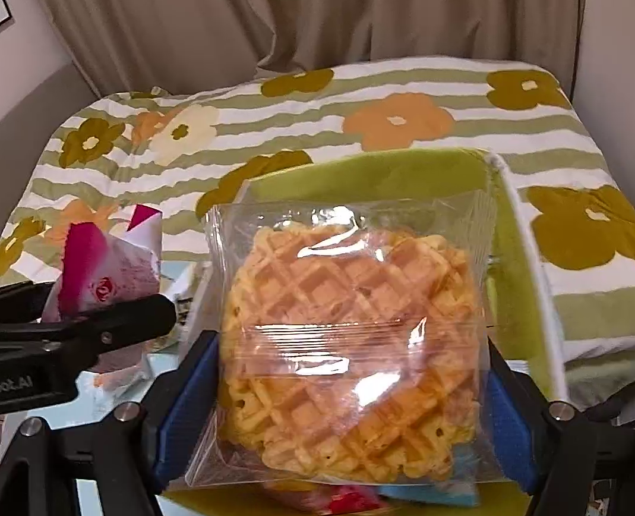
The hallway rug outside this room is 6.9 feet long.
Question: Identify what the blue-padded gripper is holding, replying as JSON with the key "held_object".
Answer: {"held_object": "waffle in a clear plastic wrapper"}

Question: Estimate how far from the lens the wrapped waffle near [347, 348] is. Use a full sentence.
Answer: Along the camera's viewing axis, the wrapped waffle near [347, 348] is 9.3 cm out.

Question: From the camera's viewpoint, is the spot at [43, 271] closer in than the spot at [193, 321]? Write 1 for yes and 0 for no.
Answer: 0

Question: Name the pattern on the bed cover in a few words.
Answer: Green and white stripes with large flowers

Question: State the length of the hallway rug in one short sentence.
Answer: The hallway rug is 6.9 feet long.

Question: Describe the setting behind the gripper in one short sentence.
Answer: A bed with a patterned cover stands in front of a closed brownish curtain.

